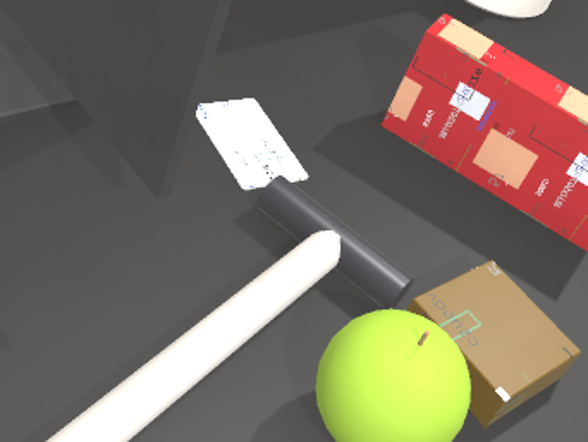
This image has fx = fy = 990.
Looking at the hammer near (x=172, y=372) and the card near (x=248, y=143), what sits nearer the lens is the hammer.
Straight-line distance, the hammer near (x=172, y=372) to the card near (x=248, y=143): 22.6 cm.
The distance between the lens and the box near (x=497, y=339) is 60.1 cm.
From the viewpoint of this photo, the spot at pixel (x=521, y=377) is 58.5 cm away.
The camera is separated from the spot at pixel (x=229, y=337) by 54.9 cm.
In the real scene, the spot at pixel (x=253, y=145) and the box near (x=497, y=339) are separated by 22.0 cm, point to point.
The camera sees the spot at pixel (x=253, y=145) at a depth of 70.1 cm.
